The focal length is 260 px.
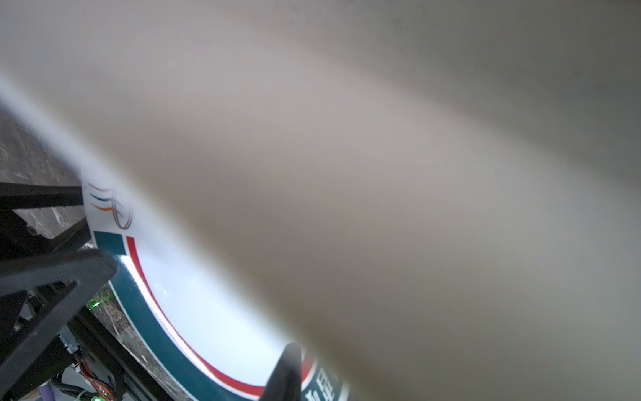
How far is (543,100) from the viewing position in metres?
0.060

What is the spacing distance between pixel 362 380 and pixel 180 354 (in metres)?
0.154

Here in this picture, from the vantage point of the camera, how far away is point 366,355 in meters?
0.110

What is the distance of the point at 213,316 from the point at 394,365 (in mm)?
110

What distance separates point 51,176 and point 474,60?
312 millimetres

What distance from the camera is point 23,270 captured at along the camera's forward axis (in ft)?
0.360

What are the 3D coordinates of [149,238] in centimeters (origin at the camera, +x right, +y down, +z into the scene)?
(-11.0, 2.3, 16.8)

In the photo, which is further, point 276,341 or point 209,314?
point 209,314

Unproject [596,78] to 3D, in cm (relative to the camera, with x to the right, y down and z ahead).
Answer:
(6.0, -2.5, 5.5)

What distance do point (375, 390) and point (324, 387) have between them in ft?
0.216

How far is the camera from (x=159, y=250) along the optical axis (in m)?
0.168

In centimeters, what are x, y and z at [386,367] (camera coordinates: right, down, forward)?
(2.8, 6.7, 10.7)

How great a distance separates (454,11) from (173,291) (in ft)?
0.644

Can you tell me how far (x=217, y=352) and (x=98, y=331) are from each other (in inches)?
9.40

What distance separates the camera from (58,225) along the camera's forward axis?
25.5 cm

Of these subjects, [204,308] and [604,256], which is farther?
[204,308]

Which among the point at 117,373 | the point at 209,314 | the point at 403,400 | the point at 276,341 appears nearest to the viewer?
the point at 403,400

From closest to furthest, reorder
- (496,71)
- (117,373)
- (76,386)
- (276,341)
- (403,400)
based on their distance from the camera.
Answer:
(496,71), (403,400), (276,341), (117,373), (76,386)

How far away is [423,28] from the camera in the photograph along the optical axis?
68 millimetres

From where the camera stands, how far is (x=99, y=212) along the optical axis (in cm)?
15.1

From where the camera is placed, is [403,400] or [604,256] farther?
[403,400]

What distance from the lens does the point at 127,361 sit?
11.24 inches

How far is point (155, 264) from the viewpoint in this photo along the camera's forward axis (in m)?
0.172
